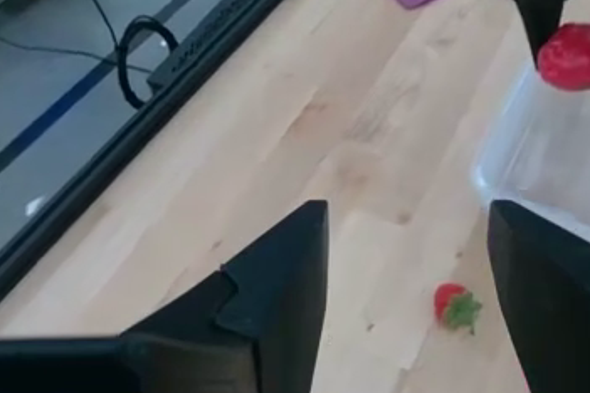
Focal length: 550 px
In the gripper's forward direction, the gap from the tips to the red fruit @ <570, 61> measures 255 millimeters.
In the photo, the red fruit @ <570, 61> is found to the right of the gripper.
